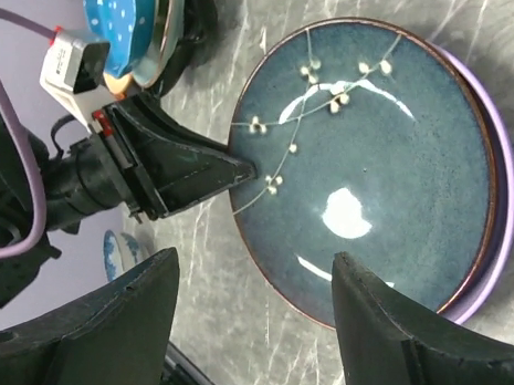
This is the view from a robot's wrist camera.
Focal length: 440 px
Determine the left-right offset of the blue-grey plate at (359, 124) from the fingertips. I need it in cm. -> right: 6.6 centimeters
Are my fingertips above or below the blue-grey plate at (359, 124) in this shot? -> below
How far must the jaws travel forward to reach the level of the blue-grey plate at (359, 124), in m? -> approximately 0.148 meters
